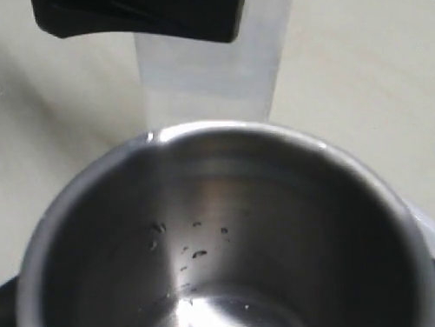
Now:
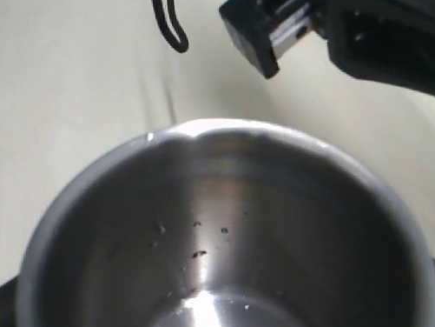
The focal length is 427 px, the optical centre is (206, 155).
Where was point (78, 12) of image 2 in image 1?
out of view
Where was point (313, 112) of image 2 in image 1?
[64, 70]
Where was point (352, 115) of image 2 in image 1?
[95, 66]
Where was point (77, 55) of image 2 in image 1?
out of view
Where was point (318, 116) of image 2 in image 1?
[68, 72]
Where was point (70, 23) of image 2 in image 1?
out of view
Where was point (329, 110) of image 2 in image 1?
[77, 66]
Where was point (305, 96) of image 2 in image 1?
[57, 60]
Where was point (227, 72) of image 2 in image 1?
out of view
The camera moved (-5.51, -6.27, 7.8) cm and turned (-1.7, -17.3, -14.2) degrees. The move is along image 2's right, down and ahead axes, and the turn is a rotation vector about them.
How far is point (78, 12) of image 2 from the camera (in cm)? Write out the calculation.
Match in image 1: out of view, so can't triangulate
Depth ≈ 36.1 cm
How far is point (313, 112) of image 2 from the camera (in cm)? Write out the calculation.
Match in image 1: (64, 70)
Lens distortion: small
Corrected for the turn = (64, 70) rotated by (1.7, 17.3, 14.2) degrees = (221, 45)
Parallax in x = 221 − 313 = -92 px
Pixels from centre = 221 − 206 = 15 px
Depth = (focal length × move right − pixels from centre × move ahead) ÷ parallax = (427 × (-5.51) − 15 × 7.8) ÷ (-92) = (-2352.77 − 117) ÷ (-92) = -2469.77 ÷ (-92) = 26.8 cm
